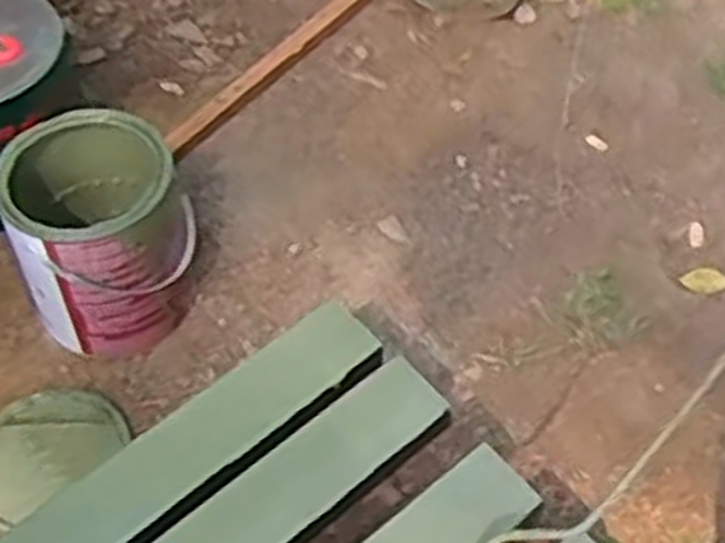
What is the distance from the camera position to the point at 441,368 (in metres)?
1.113

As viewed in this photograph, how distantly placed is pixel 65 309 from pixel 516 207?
19.83 inches

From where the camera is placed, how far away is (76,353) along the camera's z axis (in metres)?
1.110

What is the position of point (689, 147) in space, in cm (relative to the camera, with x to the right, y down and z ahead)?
(38.7, -14.7, 129.0)

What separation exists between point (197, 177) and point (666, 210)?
1.763ft

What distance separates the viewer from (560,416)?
106.7 cm

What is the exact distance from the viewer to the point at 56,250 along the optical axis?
974mm

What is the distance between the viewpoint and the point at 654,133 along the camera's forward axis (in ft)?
4.280

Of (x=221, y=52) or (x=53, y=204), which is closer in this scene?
(x=53, y=204)

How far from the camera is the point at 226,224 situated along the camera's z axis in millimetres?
1226

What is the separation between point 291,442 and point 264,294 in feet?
1.425

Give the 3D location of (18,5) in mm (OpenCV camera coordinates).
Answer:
(-361, -280, 1146)

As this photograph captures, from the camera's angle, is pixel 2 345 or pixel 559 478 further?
pixel 2 345

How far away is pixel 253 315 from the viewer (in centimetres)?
115.1

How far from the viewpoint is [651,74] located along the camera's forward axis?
53.75 inches

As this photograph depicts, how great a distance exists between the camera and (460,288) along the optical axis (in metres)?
1.167

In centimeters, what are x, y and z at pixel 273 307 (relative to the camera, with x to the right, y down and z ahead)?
(-9.5, 3.8, 116.0)

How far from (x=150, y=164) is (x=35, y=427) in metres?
0.300

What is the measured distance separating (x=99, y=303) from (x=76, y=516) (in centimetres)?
37.1

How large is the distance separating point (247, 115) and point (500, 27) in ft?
1.147

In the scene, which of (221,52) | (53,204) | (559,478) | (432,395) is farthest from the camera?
(221,52)

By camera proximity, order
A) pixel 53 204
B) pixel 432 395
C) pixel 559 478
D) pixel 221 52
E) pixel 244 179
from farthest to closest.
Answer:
pixel 221 52, pixel 244 179, pixel 53 204, pixel 559 478, pixel 432 395

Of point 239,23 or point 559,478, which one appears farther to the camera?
point 239,23
